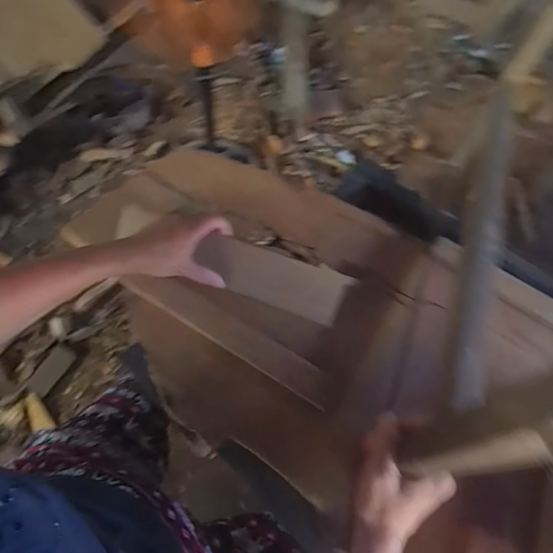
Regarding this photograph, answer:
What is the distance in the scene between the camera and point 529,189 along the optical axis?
1.644 meters

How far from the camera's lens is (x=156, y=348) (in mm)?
498

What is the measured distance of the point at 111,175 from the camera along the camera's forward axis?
5.457 feet

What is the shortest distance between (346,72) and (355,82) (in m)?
0.077

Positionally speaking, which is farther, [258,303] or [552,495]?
[258,303]

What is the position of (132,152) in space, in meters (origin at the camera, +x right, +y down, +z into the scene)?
(-0.648, -0.555, 1.745)

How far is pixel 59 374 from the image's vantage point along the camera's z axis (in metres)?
1.209

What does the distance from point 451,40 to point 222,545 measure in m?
2.497

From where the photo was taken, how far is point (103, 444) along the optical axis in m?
0.541

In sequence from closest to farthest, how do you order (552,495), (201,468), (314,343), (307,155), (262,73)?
(552,495) < (314,343) < (201,468) < (307,155) < (262,73)

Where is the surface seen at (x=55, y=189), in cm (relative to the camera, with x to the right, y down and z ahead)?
(-91.3, -35.8, 160.4)

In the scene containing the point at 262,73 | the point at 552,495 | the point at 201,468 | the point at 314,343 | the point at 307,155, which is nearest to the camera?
the point at 552,495

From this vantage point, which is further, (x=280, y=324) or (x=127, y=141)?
(x=127, y=141)

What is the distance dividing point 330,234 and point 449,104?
5.318ft

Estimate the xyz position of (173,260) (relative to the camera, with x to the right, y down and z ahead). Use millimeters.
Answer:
(-131, -20, 495)

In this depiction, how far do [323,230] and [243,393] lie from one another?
0.933 ft

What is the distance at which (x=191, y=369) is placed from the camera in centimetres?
48.0

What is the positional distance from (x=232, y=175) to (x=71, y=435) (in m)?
0.495

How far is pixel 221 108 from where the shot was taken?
180.8cm

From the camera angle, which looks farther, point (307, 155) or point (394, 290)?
point (307, 155)

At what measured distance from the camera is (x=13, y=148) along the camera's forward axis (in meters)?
1.535

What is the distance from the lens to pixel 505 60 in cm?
208.6

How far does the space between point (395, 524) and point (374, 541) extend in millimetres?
22
